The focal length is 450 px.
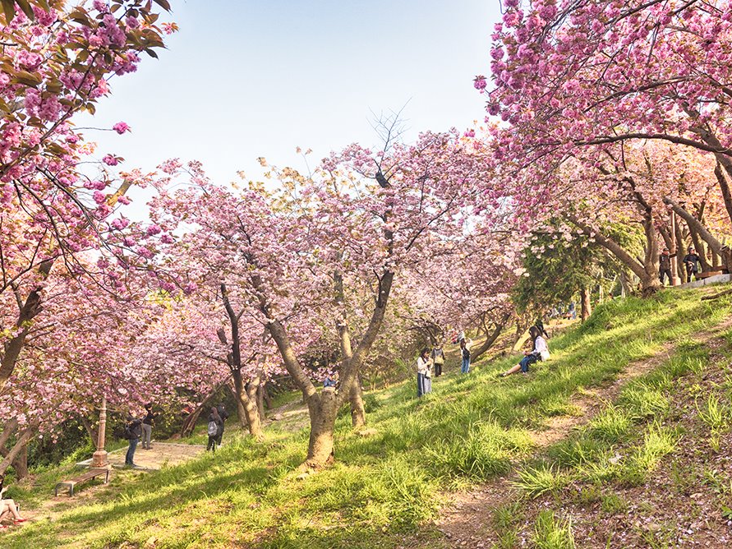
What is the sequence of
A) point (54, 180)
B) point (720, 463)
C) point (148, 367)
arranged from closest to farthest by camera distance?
point (54, 180) → point (720, 463) → point (148, 367)

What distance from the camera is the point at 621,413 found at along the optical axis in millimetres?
6978

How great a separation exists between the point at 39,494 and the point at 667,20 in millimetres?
19570

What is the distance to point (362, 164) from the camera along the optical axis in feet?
35.3

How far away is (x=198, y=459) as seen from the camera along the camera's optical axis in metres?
11.6

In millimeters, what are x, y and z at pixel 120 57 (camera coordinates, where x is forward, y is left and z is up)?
(3856, 2105, 1856)

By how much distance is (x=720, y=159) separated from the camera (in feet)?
29.7

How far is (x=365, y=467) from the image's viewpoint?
7.96m

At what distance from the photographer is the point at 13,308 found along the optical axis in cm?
1154

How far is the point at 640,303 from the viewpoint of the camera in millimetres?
13422

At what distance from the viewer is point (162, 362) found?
18.8 metres

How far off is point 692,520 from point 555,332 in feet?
63.2

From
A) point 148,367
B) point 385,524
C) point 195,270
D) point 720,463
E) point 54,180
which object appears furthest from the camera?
point 148,367

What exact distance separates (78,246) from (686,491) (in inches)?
346

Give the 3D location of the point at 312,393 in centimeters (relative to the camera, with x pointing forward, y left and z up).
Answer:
(924, 110, -245)

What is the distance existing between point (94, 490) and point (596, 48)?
54.3 ft

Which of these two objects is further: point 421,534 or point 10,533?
point 10,533

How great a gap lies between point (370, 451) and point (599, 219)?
1111 centimetres

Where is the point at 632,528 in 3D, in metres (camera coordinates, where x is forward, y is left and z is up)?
(4.71, -2.81, -2.68)

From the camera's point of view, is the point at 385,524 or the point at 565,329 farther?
the point at 565,329

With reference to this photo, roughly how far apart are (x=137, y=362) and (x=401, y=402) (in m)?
9.88

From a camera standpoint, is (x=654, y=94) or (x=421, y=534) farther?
(x=654, y=94)

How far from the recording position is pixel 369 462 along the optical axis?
26.9 ft
